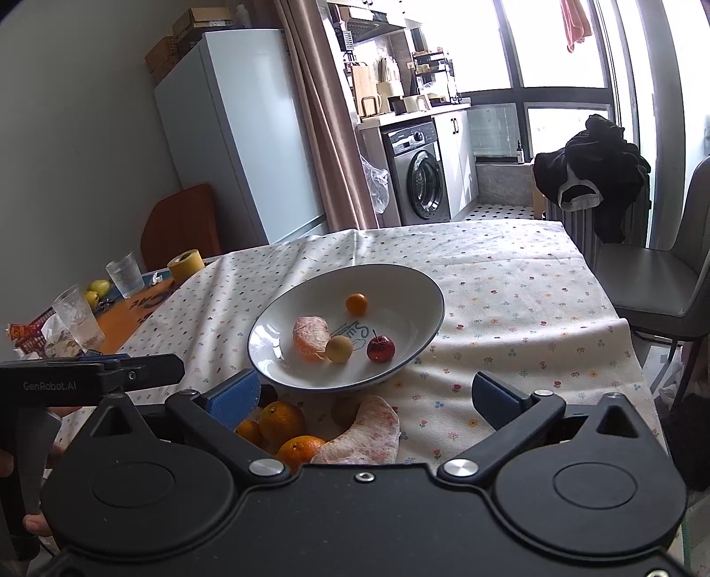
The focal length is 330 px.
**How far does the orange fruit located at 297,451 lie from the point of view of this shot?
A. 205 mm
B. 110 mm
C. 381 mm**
A

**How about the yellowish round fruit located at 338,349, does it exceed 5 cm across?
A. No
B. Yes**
A

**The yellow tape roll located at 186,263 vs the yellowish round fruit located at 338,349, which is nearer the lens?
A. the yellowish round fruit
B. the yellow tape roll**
A

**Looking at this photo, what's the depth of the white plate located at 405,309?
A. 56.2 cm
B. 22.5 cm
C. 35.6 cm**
C

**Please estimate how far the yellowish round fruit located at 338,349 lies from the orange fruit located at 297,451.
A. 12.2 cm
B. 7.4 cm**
A

